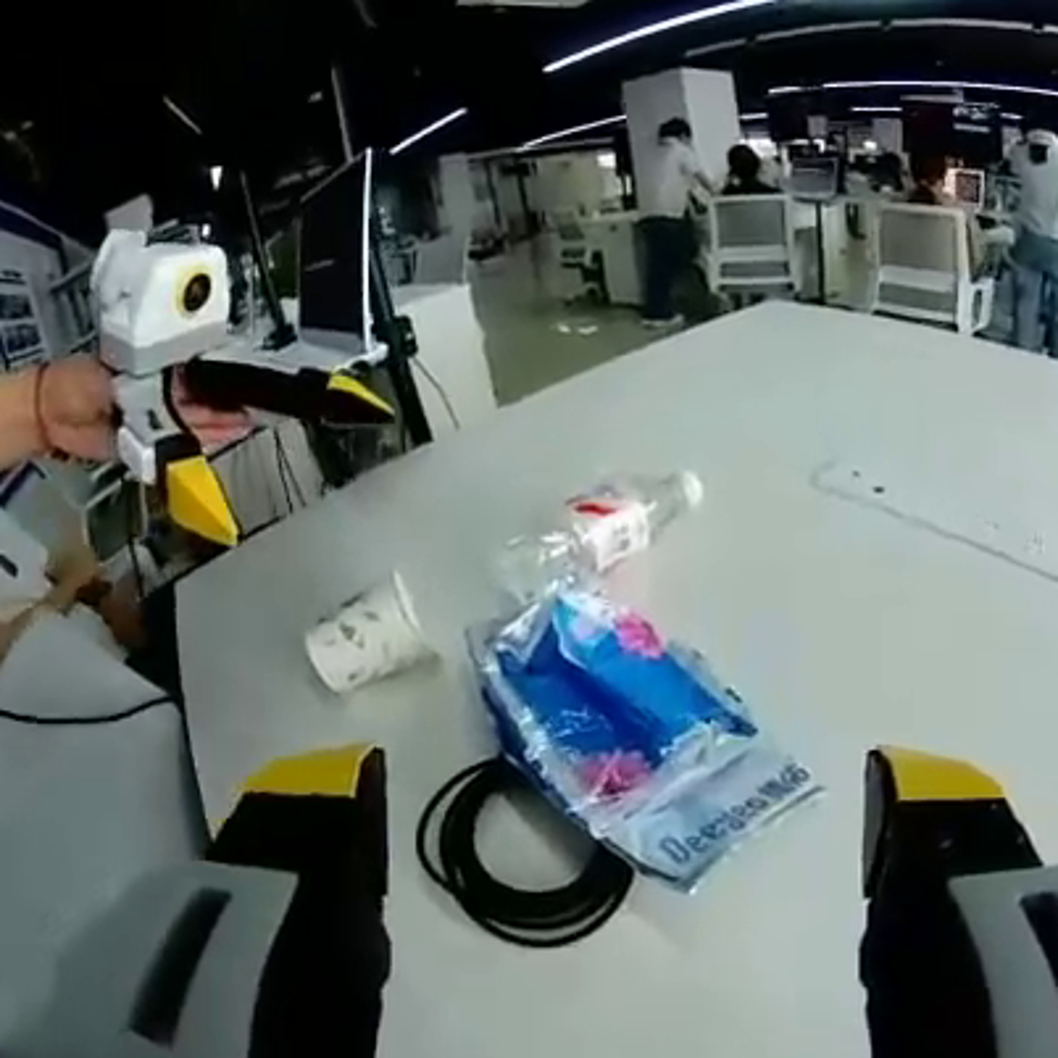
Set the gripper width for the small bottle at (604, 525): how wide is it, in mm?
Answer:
It's about 55 millimeters across.
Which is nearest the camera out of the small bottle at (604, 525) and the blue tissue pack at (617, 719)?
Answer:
The blue tissue pack is the nearer one.
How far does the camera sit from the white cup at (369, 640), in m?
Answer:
Depth: 0.33 meters.
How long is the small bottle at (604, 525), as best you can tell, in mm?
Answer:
My estimate is 179 millimeters.
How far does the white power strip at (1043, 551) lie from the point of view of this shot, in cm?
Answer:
That's 36 centimeters.
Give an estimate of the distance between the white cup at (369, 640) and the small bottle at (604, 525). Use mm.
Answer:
It's about 186 millimeters.
